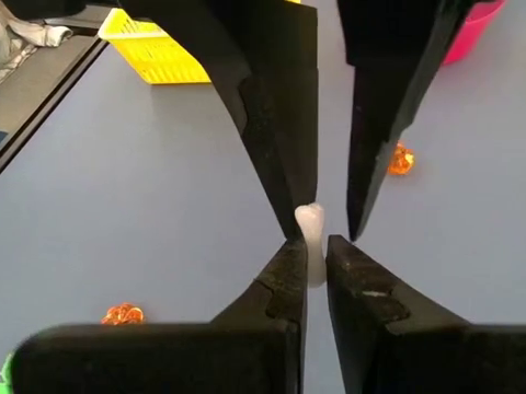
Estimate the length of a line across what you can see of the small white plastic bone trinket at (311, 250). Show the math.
Physical size ≈ 2.5 cm
Edges: (308, 205), (314, 287)
Apparent size = √((314 - 308)² + (287 - 205)²) = 82 px
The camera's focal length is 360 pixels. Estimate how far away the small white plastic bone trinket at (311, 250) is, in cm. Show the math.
Depth = focal length · physical size / apparent size = 360 · 2.5 / 82 = 11.0 cm
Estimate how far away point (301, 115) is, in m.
0.112
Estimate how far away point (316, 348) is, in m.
0.191
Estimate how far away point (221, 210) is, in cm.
24.3
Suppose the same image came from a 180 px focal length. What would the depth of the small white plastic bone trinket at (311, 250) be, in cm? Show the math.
Depth = focal length · physical size / apparent size = 180 · 2.5 / 82 = 5.5 cm
